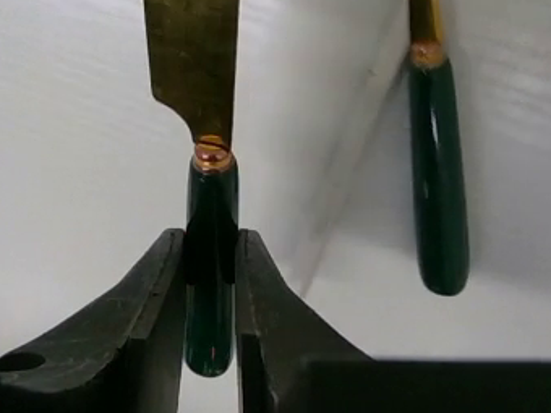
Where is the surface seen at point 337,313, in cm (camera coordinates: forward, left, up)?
(23.2, -2.2, -3.8)

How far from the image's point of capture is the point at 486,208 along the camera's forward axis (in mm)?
187

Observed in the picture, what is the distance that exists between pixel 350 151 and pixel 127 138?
7.1 centimetres

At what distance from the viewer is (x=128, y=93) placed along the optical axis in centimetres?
18.8

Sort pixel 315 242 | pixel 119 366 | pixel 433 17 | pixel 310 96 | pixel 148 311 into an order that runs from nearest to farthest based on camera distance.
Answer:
1. pixel 119 366
2. pixel 148 311
3. pixel 433 17
4. pixel 310 96
5. pixel 315 242

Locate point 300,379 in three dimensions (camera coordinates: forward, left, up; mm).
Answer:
(35, -1, -9)

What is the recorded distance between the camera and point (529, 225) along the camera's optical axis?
0.188 m

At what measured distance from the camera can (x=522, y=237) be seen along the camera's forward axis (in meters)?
0.192

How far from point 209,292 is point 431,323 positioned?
0.364ft

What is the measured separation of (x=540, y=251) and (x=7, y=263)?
20.0 cm

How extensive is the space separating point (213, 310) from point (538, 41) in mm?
99

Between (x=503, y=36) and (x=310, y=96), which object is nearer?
(x=503, y=36)

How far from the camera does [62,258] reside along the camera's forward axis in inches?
9.75

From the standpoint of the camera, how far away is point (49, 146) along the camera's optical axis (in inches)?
8.24

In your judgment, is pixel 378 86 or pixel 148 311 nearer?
pixel 148 311

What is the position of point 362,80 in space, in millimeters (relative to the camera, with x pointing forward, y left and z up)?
(168, -23, 34)

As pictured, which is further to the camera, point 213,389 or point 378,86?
point 213,389

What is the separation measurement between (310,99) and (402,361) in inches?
5.75

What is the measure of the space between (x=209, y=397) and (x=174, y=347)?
0.604 ft

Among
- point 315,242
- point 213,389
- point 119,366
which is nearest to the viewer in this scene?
point 119,366

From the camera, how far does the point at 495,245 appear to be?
0.643 ft

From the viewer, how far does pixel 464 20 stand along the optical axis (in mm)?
152

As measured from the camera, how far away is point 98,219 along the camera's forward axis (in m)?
0.228
